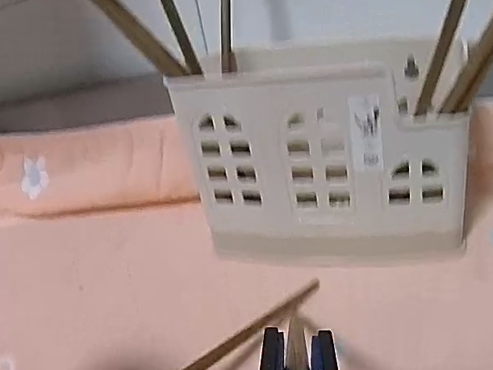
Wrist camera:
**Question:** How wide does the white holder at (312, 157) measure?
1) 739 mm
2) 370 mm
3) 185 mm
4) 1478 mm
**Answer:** 3

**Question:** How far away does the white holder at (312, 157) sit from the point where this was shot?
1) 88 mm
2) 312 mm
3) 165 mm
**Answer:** 2

